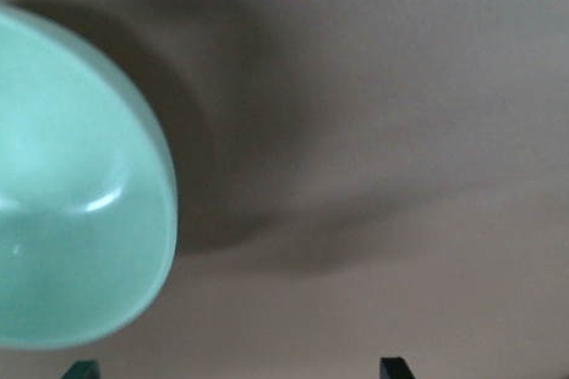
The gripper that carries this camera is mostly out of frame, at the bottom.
Work out whether, in its camera frame, the gripper shifts up or down to point straight at the green bowl at pixel <15, 180>. Answer: up
gripper pushed 8.3 cm where it points... still short of the green bowl at pixel <15, 180>? Answer: No
Horizontal alignment with the green bowl at pixel <15, 180> requires moving which way, left or right? Answer: left
